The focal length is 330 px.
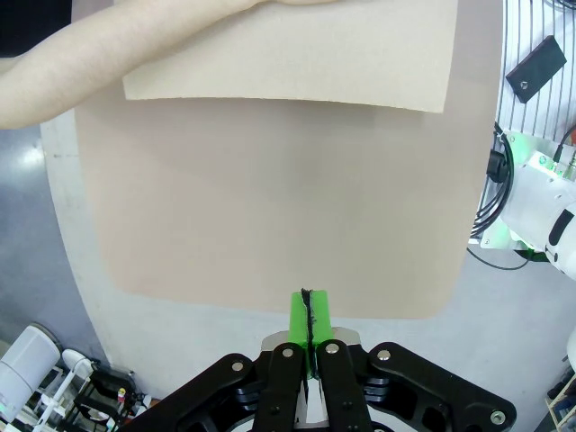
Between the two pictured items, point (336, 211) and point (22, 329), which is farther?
point (22, 329)

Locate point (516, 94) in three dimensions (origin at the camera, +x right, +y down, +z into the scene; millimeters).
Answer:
(414, -224, 452)

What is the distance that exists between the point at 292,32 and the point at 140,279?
45.8 cm

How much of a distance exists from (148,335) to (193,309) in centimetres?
45.5

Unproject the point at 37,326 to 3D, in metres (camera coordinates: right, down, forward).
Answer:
(-2.085, 0.896, 2.054)

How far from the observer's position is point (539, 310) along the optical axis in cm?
137.5

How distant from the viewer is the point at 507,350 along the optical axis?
1.523 metres

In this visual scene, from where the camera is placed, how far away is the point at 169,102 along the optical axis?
0.388 m

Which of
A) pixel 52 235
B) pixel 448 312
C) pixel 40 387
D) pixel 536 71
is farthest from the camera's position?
pixel 40 387

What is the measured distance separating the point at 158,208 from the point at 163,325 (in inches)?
61.84

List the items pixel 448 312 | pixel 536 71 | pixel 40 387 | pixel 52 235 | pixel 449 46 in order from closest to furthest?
pixel 449 46 < pixel 536 71 < pixel 448 312 < pixel 52 235 < pixel 40 387

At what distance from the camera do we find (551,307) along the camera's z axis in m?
1.361

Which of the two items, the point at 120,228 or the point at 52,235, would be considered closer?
the point at 120,228

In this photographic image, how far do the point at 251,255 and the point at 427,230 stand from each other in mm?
256

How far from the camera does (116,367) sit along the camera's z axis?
6.819ft

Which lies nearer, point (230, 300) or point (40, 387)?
point (230, 300)

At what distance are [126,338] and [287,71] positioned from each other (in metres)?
2.159

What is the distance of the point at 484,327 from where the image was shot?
4.757 ft

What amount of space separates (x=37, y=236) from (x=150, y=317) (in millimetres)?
920

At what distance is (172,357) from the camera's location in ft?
6.251

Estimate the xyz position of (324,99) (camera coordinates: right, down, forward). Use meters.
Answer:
(0.033, -0.104, 0.267)

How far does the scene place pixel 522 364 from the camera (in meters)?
1.583

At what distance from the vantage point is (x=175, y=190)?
441mm
